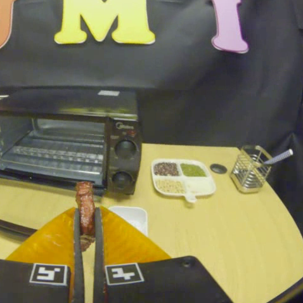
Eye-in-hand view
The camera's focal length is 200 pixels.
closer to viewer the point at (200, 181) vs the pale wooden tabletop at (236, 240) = the pale wooden tabletop at (236, 240)
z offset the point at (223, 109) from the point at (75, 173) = 342 mm
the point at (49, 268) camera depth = 63 mm
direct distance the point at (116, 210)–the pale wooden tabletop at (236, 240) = 261 mm
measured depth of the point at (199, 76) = 687 mm
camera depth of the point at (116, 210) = 343 mm
